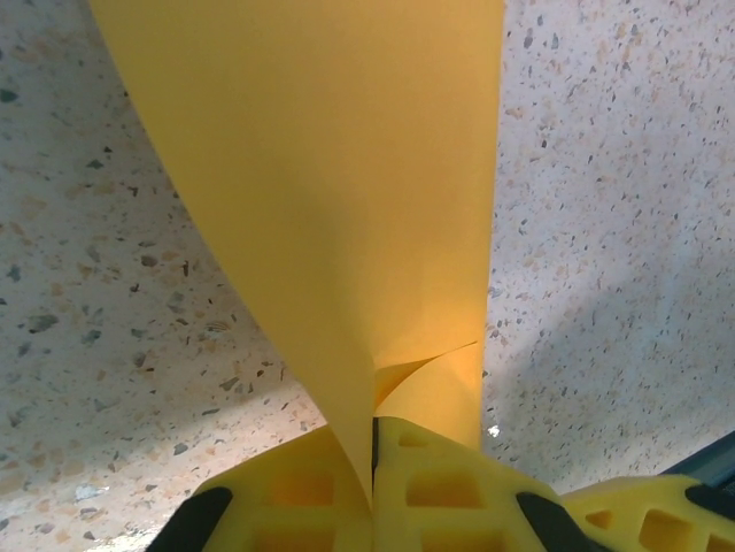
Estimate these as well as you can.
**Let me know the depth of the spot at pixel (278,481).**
approx. 6.9 cm

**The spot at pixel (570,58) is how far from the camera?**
approx. 12.0 cm

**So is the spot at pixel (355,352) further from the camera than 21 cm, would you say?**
no

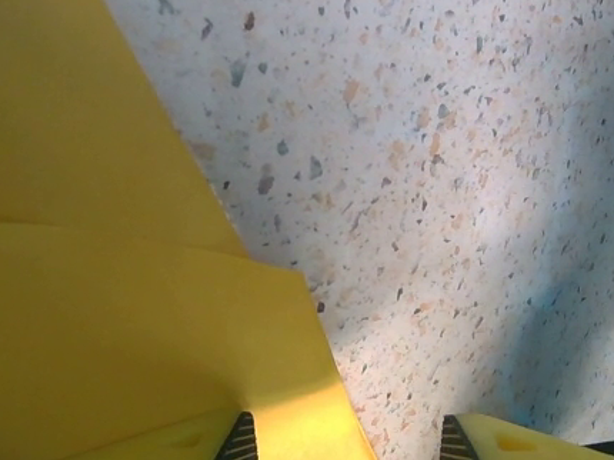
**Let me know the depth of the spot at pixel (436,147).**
approx. 10.9 cm

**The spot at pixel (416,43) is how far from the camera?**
approx. 9.7 cm

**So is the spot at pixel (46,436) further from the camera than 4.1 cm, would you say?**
yes

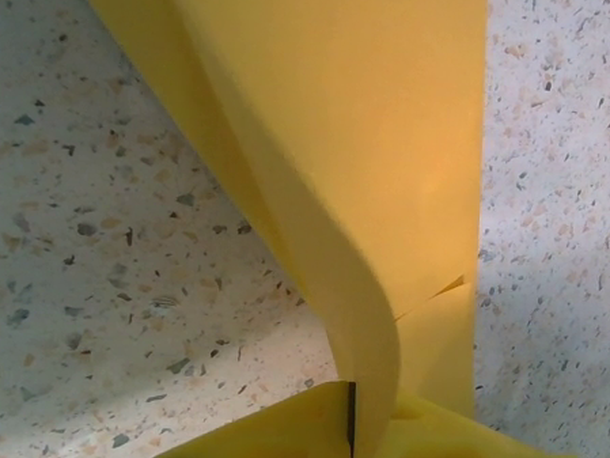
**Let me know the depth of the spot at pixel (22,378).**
approx. 9.3 cm

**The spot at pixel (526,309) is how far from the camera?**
approx. 14.9 cm

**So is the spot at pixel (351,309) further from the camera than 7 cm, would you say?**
yes

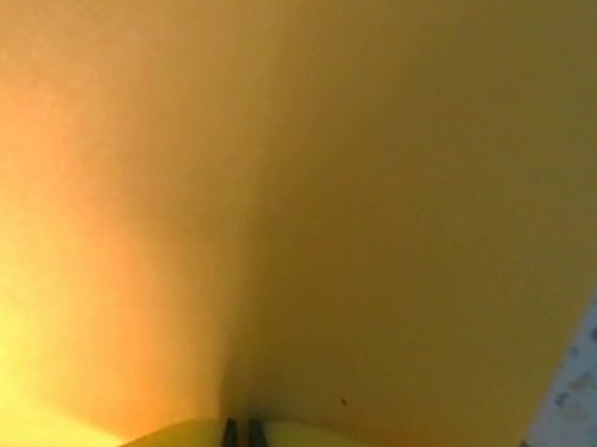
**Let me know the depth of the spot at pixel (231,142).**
approx. 7.7 cm

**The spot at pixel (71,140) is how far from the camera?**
approx. 8.1 cm

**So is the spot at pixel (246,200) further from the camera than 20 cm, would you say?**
no

